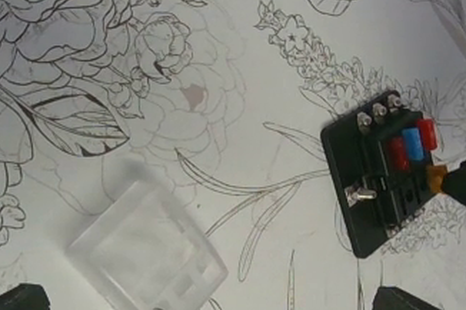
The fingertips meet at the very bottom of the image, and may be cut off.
Is the blue fuse inside 4 inches of the manipulator's finger tips? Answer yes or no. No.
